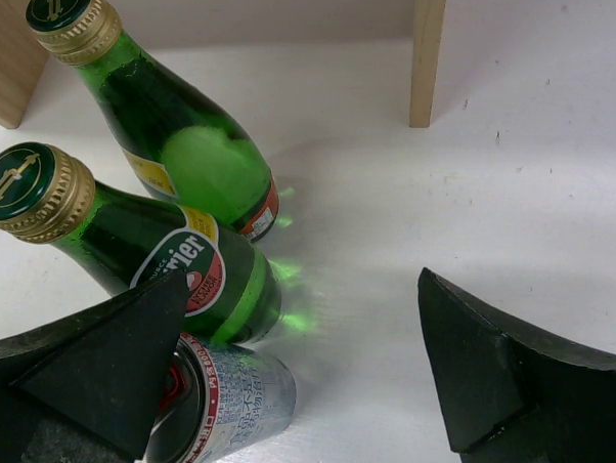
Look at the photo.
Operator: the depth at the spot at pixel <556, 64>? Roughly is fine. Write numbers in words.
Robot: Thirty centimetres
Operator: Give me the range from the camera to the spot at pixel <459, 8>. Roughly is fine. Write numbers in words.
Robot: Thirty-four centimetres
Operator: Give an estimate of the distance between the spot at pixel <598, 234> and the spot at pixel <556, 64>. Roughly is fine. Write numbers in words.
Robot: Fourteen centimetres
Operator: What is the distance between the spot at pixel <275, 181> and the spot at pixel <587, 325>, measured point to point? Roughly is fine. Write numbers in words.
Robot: Twenty-three centimetres
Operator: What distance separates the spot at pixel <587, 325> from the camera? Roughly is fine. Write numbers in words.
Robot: Twenty-three centimetres
